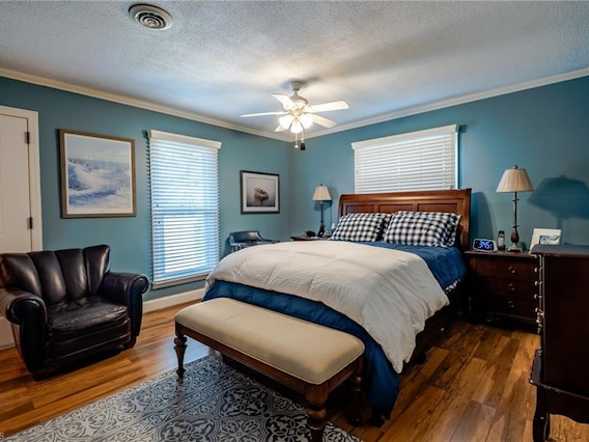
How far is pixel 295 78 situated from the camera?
10.1 feet

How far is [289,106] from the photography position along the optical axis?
296 cm

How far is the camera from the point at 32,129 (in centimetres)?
301

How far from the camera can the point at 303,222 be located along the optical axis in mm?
5587

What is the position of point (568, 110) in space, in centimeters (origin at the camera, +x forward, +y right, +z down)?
(315, 280, -113)

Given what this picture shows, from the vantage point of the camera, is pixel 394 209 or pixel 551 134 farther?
pixel 394 209

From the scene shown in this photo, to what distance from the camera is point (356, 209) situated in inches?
181

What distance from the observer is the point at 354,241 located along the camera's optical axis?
385 centimetres

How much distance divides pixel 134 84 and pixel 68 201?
56.1 inches

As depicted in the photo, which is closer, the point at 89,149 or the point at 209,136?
the point at 89,149

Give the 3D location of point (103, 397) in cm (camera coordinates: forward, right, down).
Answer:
(211, -132, 122)

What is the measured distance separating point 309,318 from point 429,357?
1.34m

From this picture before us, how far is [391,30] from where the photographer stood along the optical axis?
2.29 metres

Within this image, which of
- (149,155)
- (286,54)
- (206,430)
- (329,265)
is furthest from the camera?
(149,155)

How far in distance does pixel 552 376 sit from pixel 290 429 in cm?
135

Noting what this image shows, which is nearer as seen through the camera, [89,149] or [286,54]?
[286,54]

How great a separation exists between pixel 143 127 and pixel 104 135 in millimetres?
484

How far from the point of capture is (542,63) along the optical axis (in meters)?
2.90

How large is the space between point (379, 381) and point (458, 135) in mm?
3282

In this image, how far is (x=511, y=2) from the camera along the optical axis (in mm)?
2024

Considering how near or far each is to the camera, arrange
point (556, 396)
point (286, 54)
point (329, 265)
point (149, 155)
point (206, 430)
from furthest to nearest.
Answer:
point (149, 155) > point (286, 54) > point (329, 265) > point (206, 430) > point (556, 396)

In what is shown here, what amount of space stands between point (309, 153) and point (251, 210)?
147cm

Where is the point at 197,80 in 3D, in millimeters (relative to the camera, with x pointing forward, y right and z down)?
(3114, -989, -1432)
